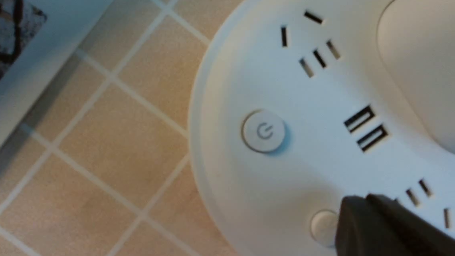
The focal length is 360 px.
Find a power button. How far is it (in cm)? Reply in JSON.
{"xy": [264, 131], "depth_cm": 12.8}
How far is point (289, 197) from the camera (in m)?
0.129
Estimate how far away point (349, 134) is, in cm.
13.3
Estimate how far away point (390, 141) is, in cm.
13.4
